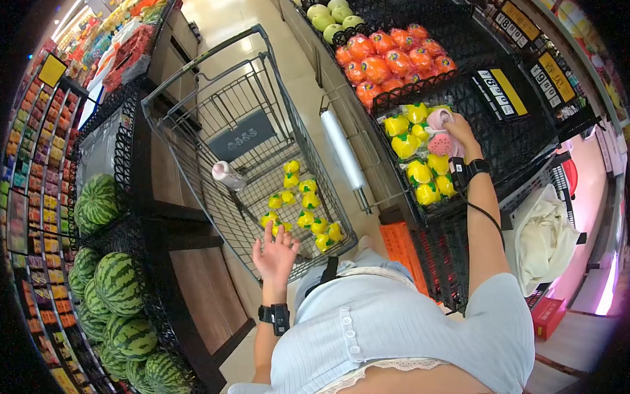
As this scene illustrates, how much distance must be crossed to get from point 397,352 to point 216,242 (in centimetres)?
135.7

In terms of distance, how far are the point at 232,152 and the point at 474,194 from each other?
87.1 cm

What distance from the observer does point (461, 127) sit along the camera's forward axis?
410 mm

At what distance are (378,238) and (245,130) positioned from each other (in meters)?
1.064

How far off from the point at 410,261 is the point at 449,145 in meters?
0.691

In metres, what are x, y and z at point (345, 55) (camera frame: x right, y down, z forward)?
(0.098, -0.470, 0.581)

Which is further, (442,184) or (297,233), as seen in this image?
(297,233)

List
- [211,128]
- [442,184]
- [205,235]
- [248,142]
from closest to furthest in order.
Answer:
1. [442,184]
2. [211,128]
3. [248,142]
4. [205,235]

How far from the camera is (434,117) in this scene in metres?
0.454

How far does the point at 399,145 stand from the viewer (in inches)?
20.36

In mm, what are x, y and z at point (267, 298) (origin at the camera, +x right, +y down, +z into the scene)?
(-104, 219, 412)

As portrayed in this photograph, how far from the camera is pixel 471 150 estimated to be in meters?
0.369

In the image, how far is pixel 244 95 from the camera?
26.99 inches

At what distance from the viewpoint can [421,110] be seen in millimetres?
508

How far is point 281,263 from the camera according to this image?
0.439 metres

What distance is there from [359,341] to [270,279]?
0.276 m

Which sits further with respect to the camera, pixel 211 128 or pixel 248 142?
pixel 248 142

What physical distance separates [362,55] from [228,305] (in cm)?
137.4

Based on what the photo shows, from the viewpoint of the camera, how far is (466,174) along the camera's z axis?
35.5cm

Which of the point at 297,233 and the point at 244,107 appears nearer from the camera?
the point at 244,107

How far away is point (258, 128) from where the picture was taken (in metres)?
0.814

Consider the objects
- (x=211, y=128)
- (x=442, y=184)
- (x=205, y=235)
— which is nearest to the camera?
(x=442, y=184)

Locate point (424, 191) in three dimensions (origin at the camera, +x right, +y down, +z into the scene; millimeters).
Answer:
(284, -15, 493)
